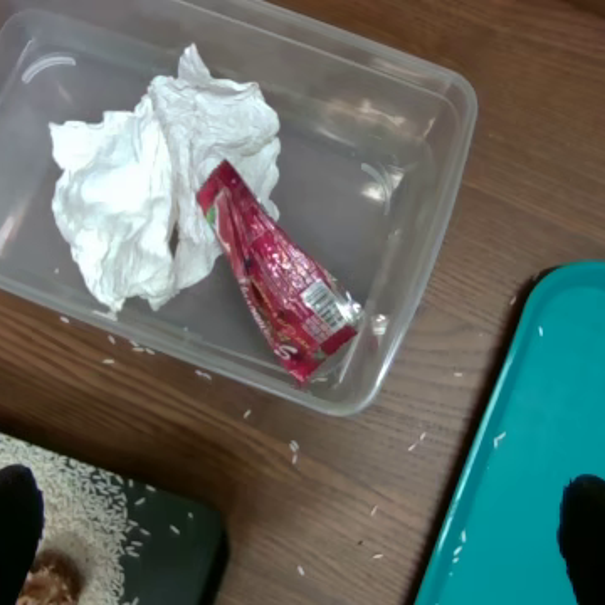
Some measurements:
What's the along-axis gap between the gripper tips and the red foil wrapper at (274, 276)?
24.1cm
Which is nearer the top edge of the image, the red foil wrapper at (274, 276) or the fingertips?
the red foil wrapper at (274, 276)
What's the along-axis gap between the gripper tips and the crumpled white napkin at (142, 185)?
27.6cm
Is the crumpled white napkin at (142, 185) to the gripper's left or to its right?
left
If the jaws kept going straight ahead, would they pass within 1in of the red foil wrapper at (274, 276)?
no
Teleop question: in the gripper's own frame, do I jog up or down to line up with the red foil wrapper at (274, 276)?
down
